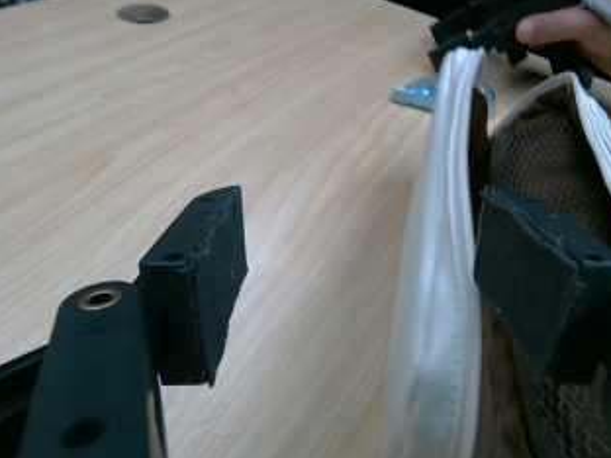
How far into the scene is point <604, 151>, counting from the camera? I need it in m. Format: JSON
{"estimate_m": 0.156}
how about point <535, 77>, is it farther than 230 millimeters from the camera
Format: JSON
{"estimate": true}
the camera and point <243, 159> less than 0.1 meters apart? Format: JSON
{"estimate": false}
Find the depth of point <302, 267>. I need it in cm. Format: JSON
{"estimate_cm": 23.7}
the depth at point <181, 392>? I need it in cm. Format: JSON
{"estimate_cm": 18.7}
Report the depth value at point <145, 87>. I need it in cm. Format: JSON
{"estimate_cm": 34.5}
